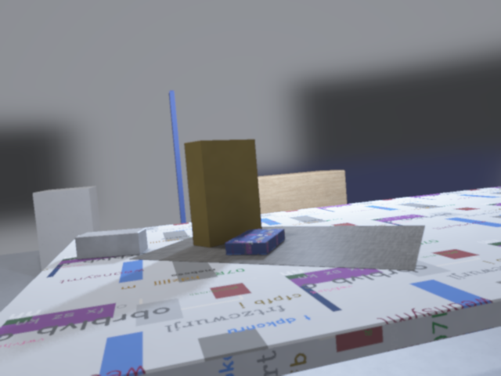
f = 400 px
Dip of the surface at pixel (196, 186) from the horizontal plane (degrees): 90
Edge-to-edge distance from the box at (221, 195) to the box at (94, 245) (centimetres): 9.5
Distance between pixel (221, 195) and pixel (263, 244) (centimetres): 16.3
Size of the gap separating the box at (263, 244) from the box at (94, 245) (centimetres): 18.2
